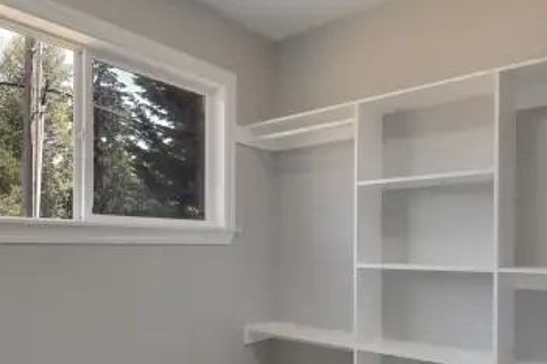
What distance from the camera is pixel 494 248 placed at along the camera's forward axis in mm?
2333

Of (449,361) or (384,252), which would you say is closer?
(449,361)

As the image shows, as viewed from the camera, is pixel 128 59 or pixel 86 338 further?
pixel 128 59

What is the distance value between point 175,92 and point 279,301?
1481 mm

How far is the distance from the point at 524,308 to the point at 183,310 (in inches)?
63.8

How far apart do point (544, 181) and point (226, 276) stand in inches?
64.2

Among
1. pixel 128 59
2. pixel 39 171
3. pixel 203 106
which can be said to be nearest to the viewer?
pixel 39 171

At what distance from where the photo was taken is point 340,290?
3111 mm

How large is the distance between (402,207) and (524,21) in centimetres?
102

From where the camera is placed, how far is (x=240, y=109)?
3200 mm

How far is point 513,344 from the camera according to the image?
2.49m

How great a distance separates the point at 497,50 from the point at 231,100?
1.37 meters

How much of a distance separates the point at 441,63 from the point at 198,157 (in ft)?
4.52

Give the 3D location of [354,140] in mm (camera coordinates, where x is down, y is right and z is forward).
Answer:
(-219, 427, 2964)

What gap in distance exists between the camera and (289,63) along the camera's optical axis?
346 cm

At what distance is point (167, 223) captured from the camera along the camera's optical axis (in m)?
2.68

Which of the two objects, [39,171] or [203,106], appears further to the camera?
[203,106]

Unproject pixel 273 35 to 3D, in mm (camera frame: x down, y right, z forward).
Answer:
(-936, -19, 3422)

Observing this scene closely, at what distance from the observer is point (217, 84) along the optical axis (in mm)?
3035

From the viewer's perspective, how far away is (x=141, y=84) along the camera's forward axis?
8.88 feet

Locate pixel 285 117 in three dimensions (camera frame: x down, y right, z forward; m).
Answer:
(-0.38, 0.06, 3.16)

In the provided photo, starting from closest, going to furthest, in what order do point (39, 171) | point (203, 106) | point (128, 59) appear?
1. point (39, 171)
2. point (128, 59)
3. point (203, 106)

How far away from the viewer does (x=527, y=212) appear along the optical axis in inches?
101
